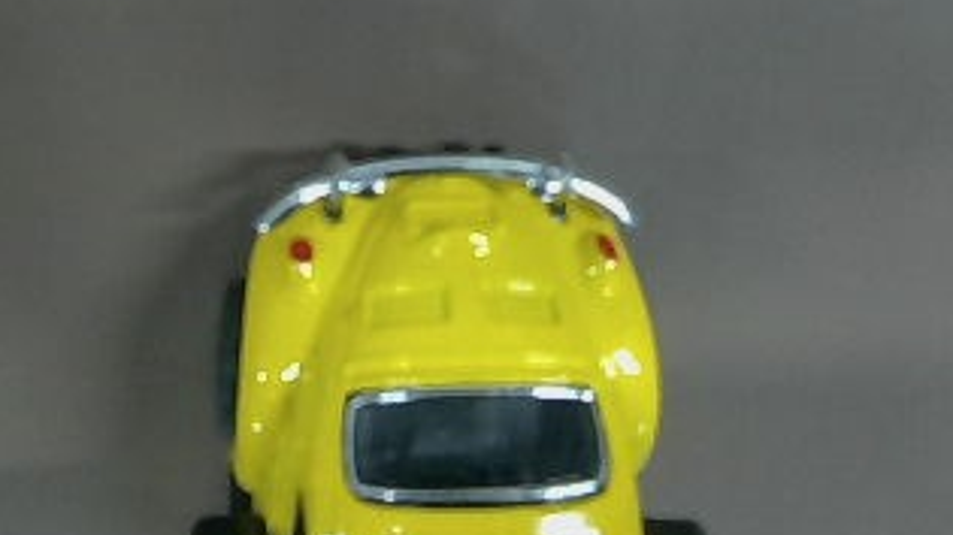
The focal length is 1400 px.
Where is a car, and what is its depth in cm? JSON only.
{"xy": [449, 361], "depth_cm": 13.8}
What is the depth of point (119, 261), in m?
0.164
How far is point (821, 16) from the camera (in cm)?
16.0
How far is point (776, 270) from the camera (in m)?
0.168
